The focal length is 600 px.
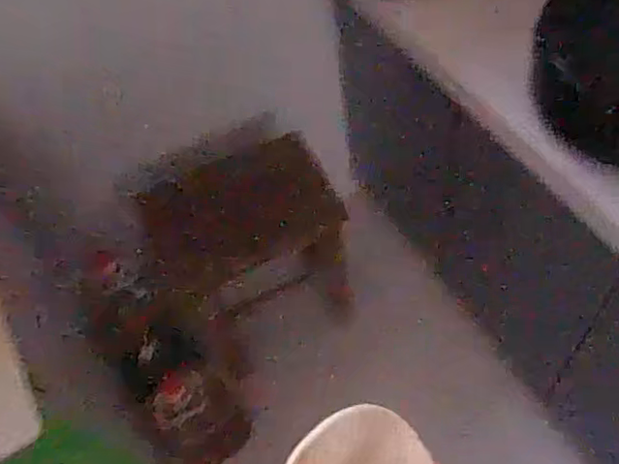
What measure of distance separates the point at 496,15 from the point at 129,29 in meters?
0.640

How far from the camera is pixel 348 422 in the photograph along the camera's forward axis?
0.401m

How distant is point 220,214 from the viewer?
3.861 ft

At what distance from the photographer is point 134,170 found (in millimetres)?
1136

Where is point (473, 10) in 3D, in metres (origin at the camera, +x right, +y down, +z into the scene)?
(0.287, -0.388, 1.008)

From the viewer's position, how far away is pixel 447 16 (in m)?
1.005

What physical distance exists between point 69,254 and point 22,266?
0.268 feet

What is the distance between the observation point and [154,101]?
3.764 ft

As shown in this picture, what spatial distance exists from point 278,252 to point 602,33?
703 mm

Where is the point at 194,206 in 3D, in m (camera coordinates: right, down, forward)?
(-0.209, -0.047, 1.163)

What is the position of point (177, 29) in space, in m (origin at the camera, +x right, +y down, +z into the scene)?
(-0.233, -0.368, 1.127)

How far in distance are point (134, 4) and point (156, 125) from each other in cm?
21.4

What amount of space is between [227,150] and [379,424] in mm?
889

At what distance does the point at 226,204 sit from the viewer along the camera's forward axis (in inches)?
46.52

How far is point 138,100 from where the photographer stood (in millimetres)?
1125

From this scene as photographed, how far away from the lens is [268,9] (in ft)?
3.831

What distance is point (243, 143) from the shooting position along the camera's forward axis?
4.027ft
